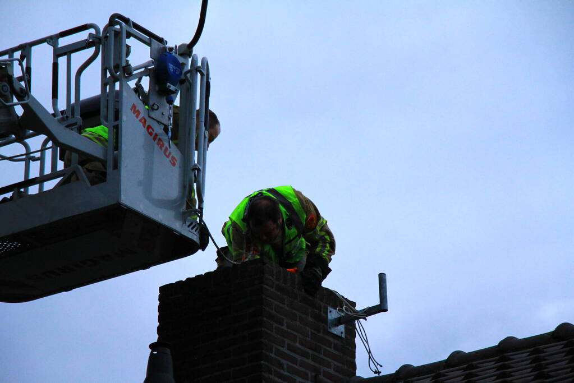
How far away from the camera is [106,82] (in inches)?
633

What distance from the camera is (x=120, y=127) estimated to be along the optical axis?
15695 mm

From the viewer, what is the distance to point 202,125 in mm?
16922

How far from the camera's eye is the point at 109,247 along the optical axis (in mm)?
16359

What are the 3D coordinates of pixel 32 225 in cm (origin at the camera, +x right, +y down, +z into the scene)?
(-181, 24, 1585)

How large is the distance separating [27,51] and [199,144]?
1.49 meters

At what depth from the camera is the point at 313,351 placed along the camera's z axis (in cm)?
1712

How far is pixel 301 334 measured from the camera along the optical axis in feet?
55.7

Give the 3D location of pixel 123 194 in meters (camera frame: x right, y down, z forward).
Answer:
(-1.12, 0.02, 15.29)

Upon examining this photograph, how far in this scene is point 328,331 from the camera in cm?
1773

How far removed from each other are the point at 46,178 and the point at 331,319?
293cm

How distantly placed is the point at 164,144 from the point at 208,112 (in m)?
0.81

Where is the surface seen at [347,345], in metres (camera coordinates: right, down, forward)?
(0.49, 1.25, 18.14)

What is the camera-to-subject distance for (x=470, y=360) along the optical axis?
1681cm

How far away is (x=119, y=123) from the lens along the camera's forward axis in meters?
15.7

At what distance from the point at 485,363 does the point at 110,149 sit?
325 centimetres

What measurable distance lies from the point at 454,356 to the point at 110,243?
111 inches

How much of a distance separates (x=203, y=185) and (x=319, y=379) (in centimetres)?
173
